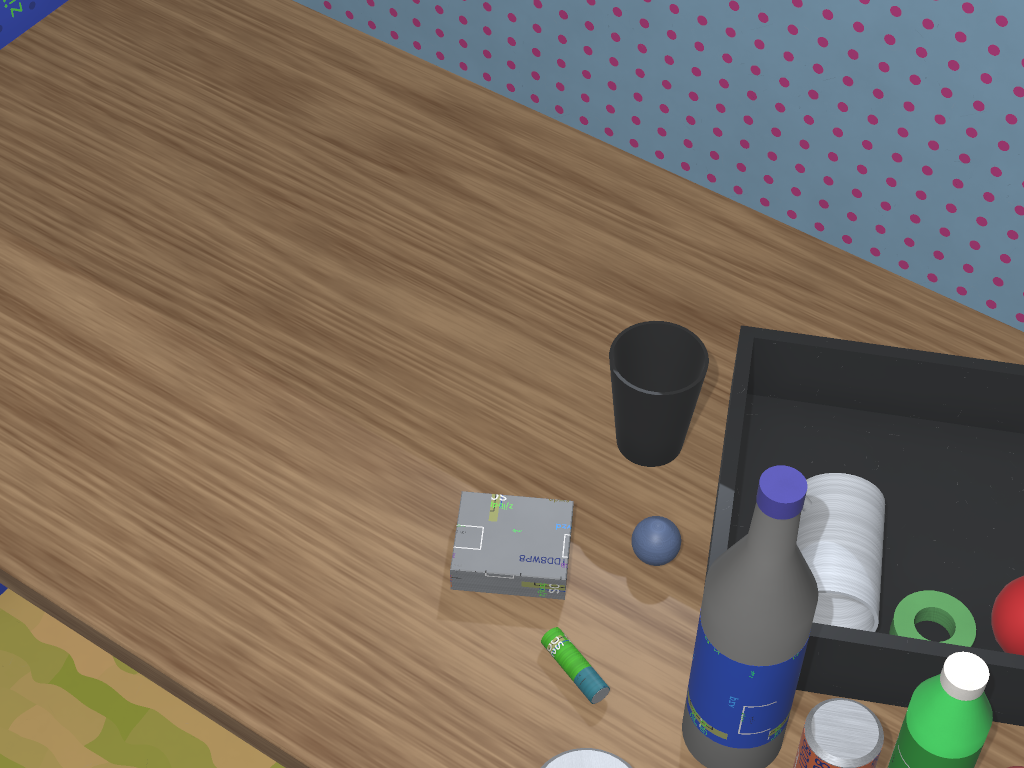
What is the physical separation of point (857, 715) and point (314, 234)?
735 millimetres

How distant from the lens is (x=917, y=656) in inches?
52.29

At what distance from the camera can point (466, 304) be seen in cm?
165.0

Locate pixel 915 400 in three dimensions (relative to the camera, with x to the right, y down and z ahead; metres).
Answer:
(0.343, 0.014, 1.548)

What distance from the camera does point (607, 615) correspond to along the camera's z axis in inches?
56.35

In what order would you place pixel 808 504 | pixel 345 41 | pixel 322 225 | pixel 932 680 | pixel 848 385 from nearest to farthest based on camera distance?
pixel 932 680 → pixel 808 504 → pixel 848 385 → pixel 322 225 → pixel 345 41

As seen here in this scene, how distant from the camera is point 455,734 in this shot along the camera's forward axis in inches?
53.54

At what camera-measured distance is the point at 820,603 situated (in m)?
1.434

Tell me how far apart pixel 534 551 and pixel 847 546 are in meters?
0.243

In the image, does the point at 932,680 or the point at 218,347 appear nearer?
the point at 932,680

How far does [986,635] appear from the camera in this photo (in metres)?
1.421

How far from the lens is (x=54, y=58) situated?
1.869 metres

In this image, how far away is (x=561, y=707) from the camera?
4.516ft

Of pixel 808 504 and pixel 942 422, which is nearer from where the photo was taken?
pixel 808 504

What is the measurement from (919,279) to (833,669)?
556mm

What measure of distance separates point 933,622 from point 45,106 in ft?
3.288

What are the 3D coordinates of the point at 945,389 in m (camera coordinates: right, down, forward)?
(0.365, 0.005, 1.532)
